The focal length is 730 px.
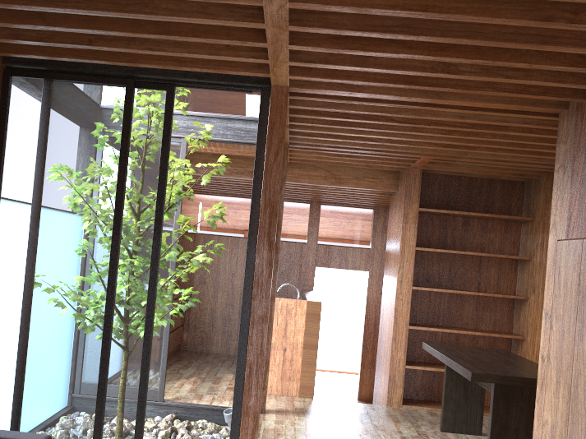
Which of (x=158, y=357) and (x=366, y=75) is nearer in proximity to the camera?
(x=366, y=75)

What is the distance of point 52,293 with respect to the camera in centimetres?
412

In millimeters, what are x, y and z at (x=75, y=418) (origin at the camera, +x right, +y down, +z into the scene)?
(-1245, 1134, 4089)

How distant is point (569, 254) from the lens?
3.91 meters

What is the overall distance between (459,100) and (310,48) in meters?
1.18

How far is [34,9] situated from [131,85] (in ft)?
3.55

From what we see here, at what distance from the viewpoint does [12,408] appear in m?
4.09

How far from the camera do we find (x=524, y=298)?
701 cm

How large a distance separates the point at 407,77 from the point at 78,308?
7.34 ft

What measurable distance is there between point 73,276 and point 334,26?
2.11 meters

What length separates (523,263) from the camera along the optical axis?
7.27 meters

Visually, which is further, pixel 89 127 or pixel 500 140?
pixel 500 140

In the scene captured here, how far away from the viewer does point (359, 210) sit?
379 inches

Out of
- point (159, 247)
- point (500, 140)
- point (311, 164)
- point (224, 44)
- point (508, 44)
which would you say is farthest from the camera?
point (311, 164)

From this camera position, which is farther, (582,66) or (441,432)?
(441,432)

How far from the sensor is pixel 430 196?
7454mm

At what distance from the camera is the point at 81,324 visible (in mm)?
4116

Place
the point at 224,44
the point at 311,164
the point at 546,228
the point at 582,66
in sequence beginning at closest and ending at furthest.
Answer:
the point at 582,66
the point at 224,44
the point at 546,228
the point at 311,164

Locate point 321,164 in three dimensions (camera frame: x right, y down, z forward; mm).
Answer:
(286, -554, 7326)

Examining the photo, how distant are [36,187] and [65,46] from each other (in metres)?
0.90

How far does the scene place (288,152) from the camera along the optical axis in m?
6.72

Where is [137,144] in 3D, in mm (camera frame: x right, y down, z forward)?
(-904, -437, 4222)

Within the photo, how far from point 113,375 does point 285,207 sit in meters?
5.65
